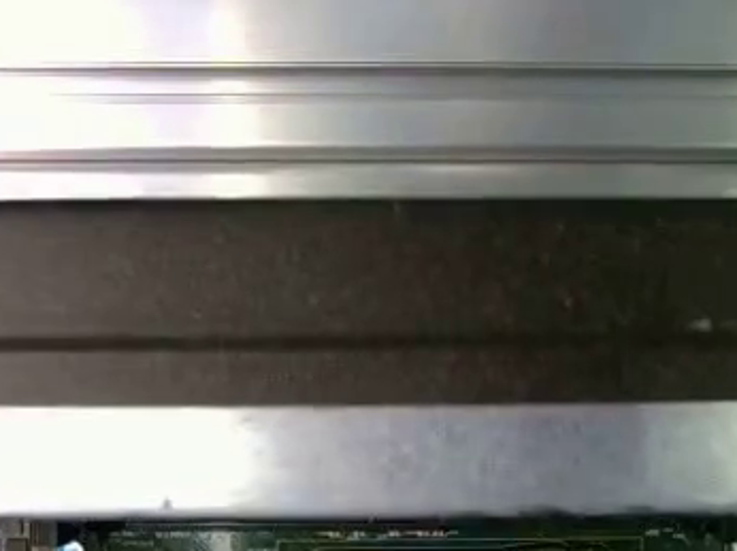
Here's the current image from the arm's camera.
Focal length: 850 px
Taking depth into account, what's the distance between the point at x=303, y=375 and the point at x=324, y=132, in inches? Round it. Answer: 7 inches
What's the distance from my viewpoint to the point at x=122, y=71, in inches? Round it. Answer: 9 inches
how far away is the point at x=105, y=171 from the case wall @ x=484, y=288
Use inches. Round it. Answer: 8 inches
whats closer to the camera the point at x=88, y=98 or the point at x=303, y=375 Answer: the point at x=303, y=375
